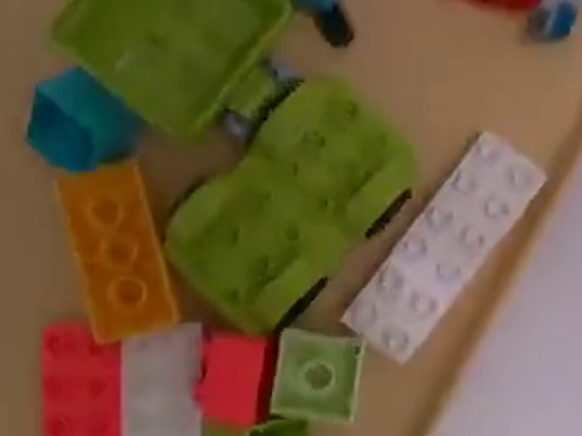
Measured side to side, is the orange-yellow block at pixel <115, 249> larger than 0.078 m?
no
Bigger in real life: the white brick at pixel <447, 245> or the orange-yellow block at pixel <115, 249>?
the white brick
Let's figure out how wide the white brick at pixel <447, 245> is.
0.032 m
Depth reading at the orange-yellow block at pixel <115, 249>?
0.270 m
